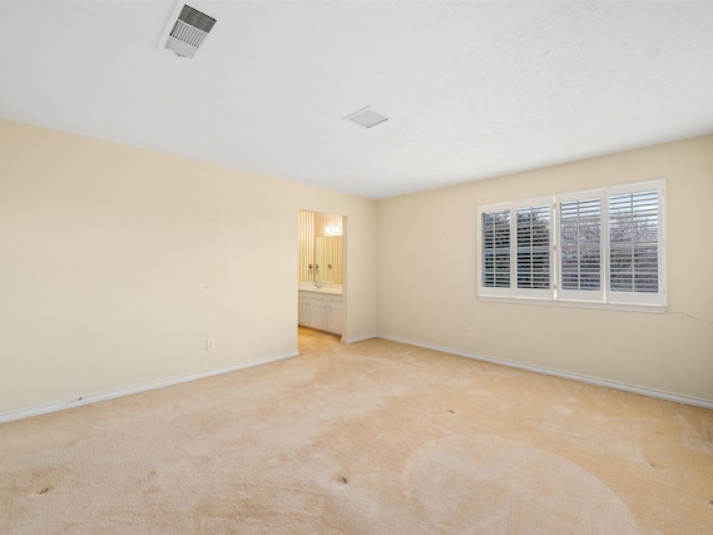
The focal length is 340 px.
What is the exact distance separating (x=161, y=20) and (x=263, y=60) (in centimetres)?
54

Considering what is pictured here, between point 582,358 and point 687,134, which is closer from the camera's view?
point 687,134

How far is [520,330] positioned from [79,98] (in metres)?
5.07

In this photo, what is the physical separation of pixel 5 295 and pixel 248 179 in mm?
2620

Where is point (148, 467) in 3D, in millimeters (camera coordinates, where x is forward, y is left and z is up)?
(2197, 1378, -1326)

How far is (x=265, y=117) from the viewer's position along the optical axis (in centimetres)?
278

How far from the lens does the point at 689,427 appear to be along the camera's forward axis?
281 cm

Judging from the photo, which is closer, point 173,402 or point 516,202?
point 173,402

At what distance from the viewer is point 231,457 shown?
2319 millimetres

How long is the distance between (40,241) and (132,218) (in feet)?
2.48

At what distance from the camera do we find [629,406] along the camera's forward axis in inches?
127

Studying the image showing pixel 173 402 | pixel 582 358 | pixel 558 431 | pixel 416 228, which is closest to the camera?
pixel 558 431

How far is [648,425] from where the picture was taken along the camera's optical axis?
9.37 ft

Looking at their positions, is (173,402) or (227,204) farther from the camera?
(227,204)

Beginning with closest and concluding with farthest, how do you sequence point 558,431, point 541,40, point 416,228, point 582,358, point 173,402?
point 541,40, point 558,431, point 173,402, point 582,358, point 416,228

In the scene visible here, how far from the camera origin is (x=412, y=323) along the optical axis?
563cm

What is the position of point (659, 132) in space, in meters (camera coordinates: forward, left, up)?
(3.12, -2.77, 1.24)

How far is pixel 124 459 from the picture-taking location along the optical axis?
7.52ft

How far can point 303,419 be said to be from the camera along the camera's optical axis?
2.93 m

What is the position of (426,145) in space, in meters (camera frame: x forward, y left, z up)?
(3.43, -0.71, 1.24)

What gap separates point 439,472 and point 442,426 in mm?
653

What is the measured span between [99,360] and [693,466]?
4.90 meters

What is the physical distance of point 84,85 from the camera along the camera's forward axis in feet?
7.54
